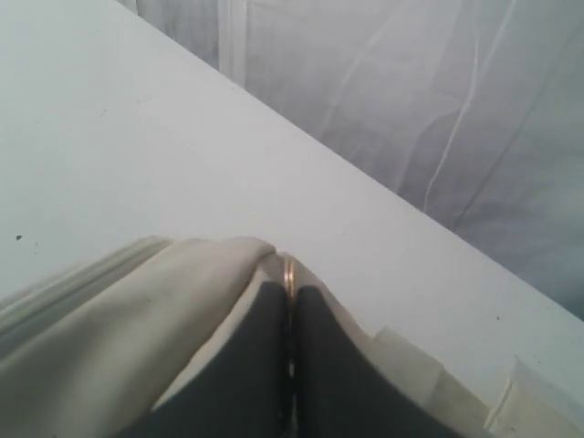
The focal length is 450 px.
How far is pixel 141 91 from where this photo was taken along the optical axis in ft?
1.659

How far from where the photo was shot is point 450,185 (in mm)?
492

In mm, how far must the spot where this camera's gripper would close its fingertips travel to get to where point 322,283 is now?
237

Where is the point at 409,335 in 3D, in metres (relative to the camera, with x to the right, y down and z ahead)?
(0.087, 0.100, 0.333)

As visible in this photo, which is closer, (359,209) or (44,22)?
(359,209)

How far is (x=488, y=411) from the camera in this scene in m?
0.297

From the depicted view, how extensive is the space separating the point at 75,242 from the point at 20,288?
5.0 centimetres

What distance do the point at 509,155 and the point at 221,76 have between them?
33.2cm

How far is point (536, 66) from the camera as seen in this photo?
0.371 meters

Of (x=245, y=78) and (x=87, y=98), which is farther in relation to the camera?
(x=245, y=78)

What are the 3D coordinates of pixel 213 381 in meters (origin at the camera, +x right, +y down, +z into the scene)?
(-0.012, 0.029, 0.073)

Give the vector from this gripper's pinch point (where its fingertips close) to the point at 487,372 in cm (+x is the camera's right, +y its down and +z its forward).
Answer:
(13.9, 9.0, 20.0)

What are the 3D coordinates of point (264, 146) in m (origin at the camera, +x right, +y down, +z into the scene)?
(-0.027, -0.054, 0.464)

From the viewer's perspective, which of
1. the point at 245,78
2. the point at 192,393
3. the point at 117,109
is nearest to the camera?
the point at 192,393

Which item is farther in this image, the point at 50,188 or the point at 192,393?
the point at 50,188

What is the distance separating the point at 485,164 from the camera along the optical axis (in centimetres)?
44.9

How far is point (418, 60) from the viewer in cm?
43.9

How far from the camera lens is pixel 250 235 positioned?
1.251 ft

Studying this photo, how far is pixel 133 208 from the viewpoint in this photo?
38.8cm

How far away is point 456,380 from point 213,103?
0.363 metres

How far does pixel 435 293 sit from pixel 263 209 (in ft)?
0.530

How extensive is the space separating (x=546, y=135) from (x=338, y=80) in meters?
0.223

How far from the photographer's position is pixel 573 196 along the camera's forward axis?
16.03 inches

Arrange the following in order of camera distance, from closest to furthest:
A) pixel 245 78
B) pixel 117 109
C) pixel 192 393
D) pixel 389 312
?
pixel 192 393 < pixel 389 312 < pixel 117 109 < pixel 245 78

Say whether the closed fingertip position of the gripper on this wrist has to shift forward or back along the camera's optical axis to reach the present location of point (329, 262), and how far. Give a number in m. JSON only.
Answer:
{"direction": "forward", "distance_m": 0.251}

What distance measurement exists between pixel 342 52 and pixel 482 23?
156mm

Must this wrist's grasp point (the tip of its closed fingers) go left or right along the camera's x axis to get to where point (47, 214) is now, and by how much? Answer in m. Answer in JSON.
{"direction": "left", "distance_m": 0.199}
